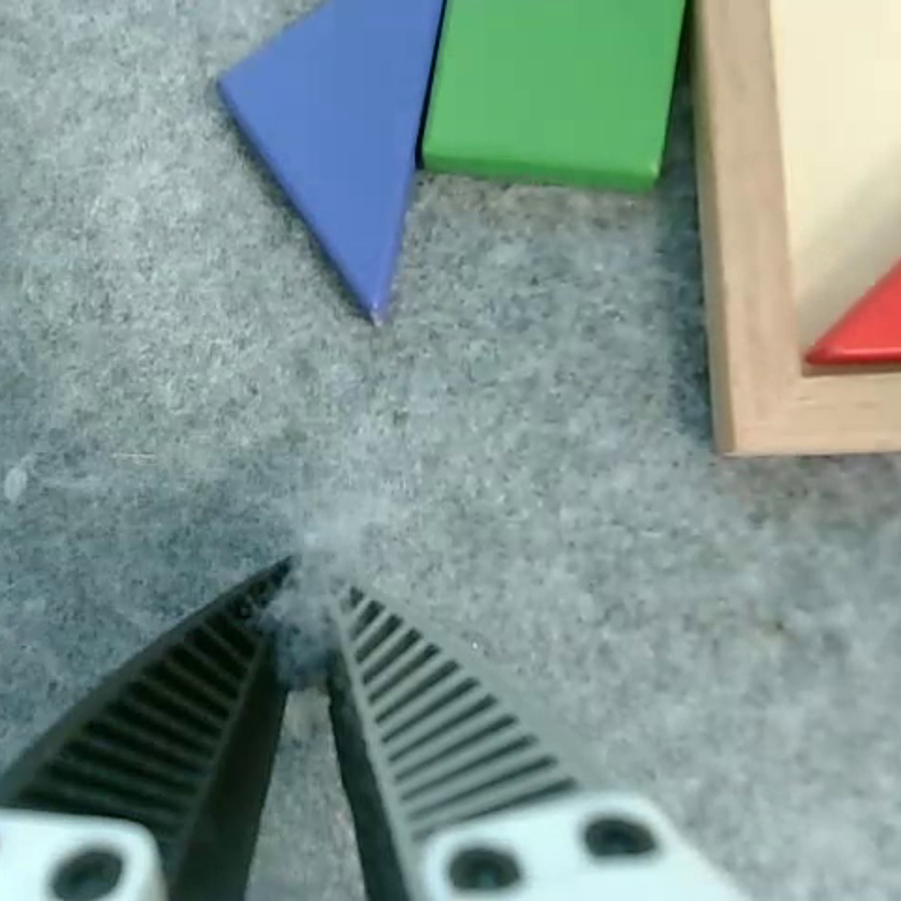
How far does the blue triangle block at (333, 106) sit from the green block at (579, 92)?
3.7 centimeters
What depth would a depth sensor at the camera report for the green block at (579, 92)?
12.7 centimeters
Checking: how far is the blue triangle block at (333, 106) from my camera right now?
13.4 centimeters
